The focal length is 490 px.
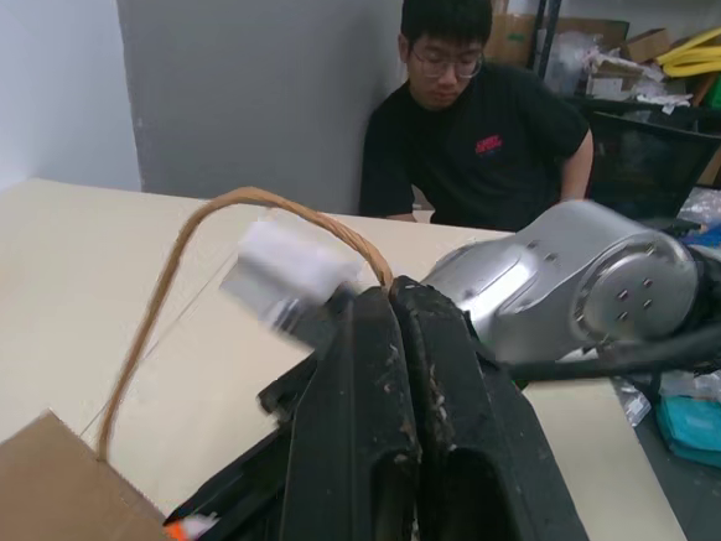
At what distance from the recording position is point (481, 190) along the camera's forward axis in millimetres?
1039

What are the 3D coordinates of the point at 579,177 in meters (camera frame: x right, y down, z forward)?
(0.473, -0.202, 1.053)

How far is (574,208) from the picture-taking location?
8.48 inches

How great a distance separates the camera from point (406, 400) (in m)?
0.062

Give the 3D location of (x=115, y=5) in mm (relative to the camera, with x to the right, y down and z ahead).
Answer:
(-468, -509, 918)

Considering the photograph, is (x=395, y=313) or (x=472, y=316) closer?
(x=395, y=313)

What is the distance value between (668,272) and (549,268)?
0.157 feet

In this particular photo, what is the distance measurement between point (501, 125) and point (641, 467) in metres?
0.787

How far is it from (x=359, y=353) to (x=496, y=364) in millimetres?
21

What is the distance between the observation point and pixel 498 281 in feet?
0.643

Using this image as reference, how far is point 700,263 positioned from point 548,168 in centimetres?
91.6

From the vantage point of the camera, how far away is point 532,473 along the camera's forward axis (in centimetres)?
5.8

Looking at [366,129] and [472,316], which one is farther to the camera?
[366,129]

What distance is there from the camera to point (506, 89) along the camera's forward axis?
98.1cm

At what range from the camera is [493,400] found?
0.214 ft

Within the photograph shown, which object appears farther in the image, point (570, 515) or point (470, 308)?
point (470, 308)

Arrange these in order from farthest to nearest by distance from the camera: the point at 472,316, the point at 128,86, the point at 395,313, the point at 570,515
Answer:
the point at 128,86 → the point at 472,316 → the point at 395,313 → the point at 570,515

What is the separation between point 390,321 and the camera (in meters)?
0.076

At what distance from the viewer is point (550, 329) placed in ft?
0.636

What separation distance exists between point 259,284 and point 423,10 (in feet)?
2.795

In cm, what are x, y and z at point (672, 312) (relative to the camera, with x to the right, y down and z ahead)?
(13.0, 1.7, 20.3)

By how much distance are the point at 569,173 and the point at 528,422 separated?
1.102m

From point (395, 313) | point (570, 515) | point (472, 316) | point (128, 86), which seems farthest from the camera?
point (128, 86)
